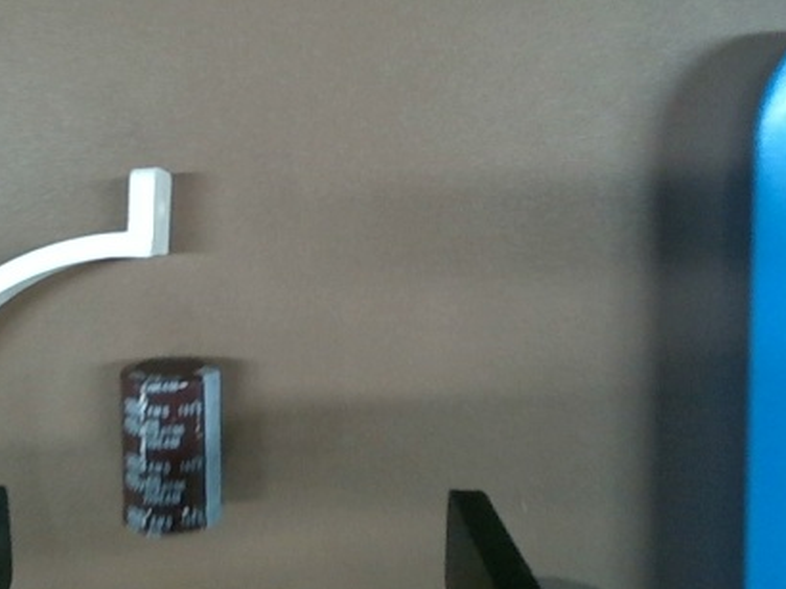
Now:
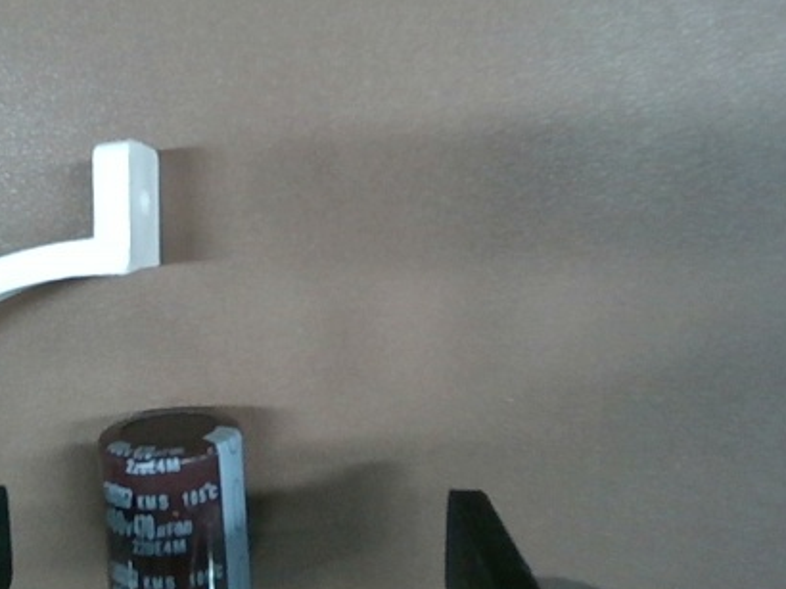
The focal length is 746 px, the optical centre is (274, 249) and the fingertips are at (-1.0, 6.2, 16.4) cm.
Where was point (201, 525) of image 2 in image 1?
[190, 429]
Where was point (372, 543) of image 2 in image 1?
[310, 459]
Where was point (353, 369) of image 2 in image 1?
[302, 336]
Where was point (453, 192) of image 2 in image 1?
[377, 213]
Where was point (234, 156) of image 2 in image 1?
[224, 180]
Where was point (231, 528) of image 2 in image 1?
[209, 435]
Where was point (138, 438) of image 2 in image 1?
[150, 369]
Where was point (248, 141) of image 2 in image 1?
[235, 170]
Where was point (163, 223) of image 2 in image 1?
[172, 224]
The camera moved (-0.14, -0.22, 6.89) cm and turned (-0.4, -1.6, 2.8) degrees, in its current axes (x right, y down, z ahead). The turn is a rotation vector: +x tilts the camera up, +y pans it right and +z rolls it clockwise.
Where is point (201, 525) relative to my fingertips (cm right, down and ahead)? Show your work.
Match in image 1: (190, 429)
Lens distortion: small
With the camera's turn undone = (190, 429) rotated by (0.4, 1.6, -2.8) degrees = (220, 426)
Parallax in y = 426 - 525 = -99 px
Pixels from centre = 426 - 249 = 177 px
Depth = (focal length · move down - pixels from centre · move ahead) / parallax = (746 · (-0.22) - 177 · 6.89) / (-99) = (-164.12 - 1219.53) / (-99) = -1383.65 / (-99) = 14.0 cm
Right of the camera = (x - centre x) · depth / focal length = (201 - 274) · 14.0 / 746 = -1.4 cm
Down from the camera = (y - centre y) · depth / focal length = (525 - 249) · 14.0 / 746 = 5.2 cm
Offset = (right, down, depth) - fingertips = (-1.4, 5.2, 14.0) - (-1.0, 6.2, 16.4) = (-0.4, -1.0, -2.4) cm
Is that point where the fingertips would close? maybe
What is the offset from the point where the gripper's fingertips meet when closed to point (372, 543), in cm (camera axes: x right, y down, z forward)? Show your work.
Match in image 1: (310, 459)
Lens distortion: small
With the camera's turn undone = (310, 459) rotated by (0.4, 1.6, -2.8) degrees = (341, 451)
Parallax in y = 451 - 543 = -92 px
Pixels from centre = 451 - 249 = 202 px
Depth = (focal length · move down - pixels from centre · move ahead) / parallax = (746 · (-0.22) - 202 · 6.89) / (-92) = (-164.12 - 1391.78) / (-92) = -1555.9 / (-92) = 16.9 cm
Right of the camera = (x - centre x) · depth / focal length = (372 - 274) · 16.9 / 746 = 2.2 cm
Down from the camera = (y - centre y) · depth / focal length = (543 - 249) · 16.9 / 746 = 6.7 cm
Offset = (right, down, depth) - fingertips = (2.2, 6.7, 16.9) - (-1.0, 6.2, 16.4) = (3.2, 0.5, 0.5) cm
Is that point where the fingertips would close? maybe
